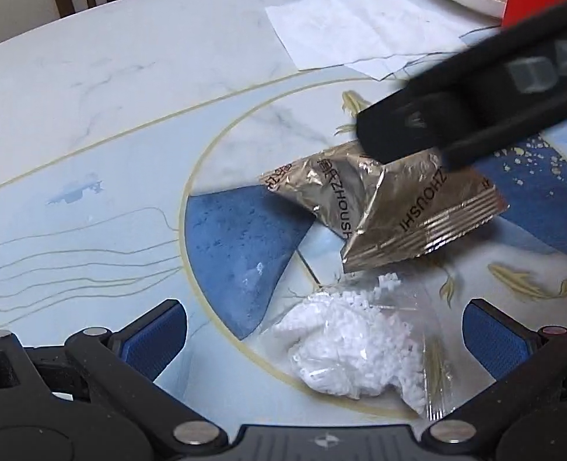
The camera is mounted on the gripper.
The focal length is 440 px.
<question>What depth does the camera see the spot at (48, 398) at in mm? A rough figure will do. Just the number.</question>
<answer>66</answer>
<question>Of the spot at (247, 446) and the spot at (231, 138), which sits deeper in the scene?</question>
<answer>spot at (231, 138)</answer>
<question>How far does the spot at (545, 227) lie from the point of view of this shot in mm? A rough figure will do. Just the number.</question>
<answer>215</answer>
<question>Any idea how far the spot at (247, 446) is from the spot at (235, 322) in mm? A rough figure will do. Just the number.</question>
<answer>134</answer>
